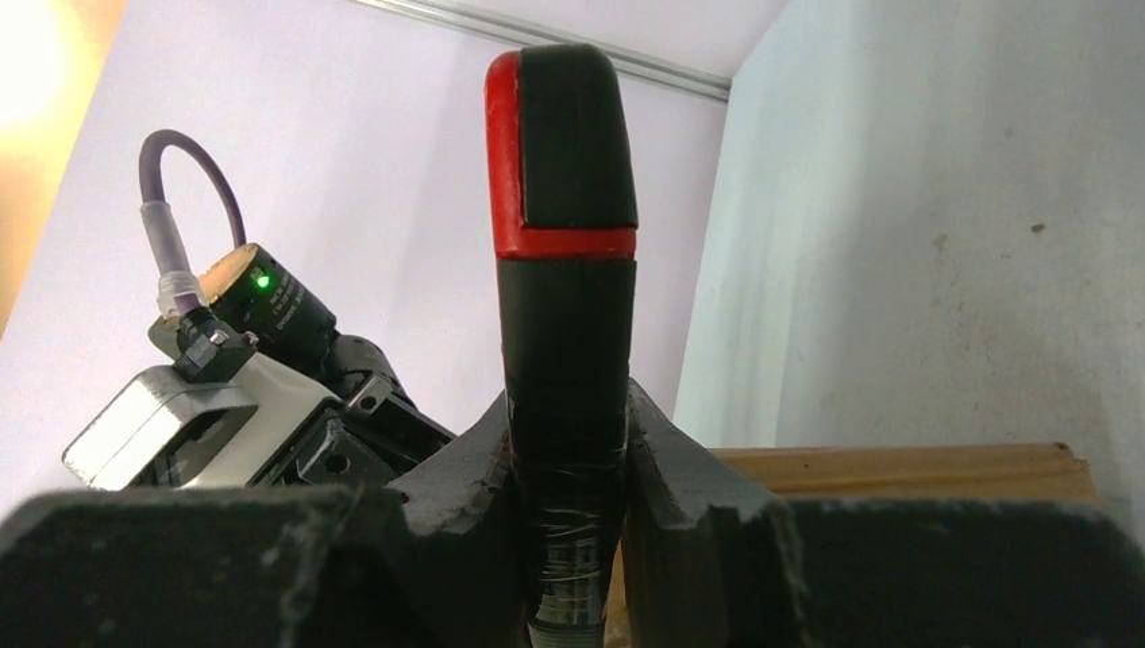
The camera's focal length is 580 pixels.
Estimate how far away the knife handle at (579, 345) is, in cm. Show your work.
Physical span ≈ 2.0 cm
Edge pixels: (502, 352), (630, 342)
Span in the image = √((630 - 502)² + (352 - 342)²) = 128 px
Depth = focal length · physical span / span in the image = 580 · 2.0 / 128 = 9.1 cm
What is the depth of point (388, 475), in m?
0.220
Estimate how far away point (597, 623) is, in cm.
10.9
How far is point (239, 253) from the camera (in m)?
0.268
